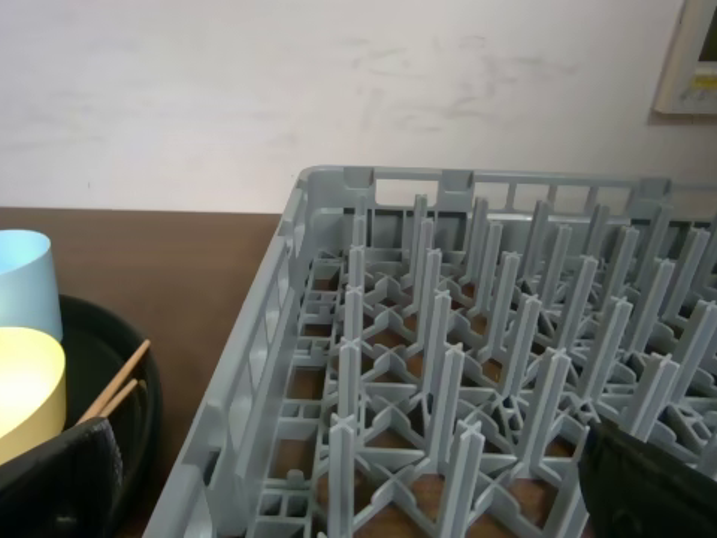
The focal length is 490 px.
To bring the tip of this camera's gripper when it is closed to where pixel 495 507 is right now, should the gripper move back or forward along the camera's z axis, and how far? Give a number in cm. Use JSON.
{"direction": "forward", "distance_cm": 16.6}

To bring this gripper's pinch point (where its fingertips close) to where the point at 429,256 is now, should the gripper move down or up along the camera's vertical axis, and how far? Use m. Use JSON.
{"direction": "up", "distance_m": 0.043}

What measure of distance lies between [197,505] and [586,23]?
22.69 inches

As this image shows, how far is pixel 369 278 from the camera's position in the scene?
17.83 inches

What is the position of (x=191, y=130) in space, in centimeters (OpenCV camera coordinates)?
(-20.1, -16.7, 57.8)

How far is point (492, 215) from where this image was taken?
499mm

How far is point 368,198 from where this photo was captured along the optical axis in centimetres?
48.6

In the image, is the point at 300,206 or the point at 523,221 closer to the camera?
the point at 300,206

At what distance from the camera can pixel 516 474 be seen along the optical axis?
0.278 m

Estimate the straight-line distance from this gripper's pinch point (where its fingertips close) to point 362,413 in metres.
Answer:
0.215

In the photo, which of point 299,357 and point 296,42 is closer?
point 299,357

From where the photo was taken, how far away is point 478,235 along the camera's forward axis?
469 mm

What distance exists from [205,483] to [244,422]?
0.042 meters

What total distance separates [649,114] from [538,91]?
0.134 metres

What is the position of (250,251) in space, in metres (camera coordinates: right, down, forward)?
(-0.120, -0.019, 0.535)

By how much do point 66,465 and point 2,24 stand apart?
2.105 ft

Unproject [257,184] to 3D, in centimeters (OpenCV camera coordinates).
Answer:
(-12.8, -10.7, 61.1)

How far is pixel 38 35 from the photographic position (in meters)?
0.527

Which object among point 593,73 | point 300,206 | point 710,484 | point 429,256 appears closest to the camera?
point 710,484

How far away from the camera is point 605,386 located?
345 millimetres

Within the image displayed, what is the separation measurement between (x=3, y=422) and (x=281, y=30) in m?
0.445

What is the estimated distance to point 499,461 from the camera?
0.283 m

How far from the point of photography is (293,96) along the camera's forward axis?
55.7 cm

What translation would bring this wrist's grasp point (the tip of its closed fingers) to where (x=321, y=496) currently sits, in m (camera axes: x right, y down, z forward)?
(-0.017, 0.084, 0.157)

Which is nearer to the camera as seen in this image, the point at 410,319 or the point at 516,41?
the point at 410,319

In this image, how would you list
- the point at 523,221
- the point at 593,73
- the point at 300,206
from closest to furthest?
the point at 300,206
the point at 523,221
the point at 593,73

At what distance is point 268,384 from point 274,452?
53 mm
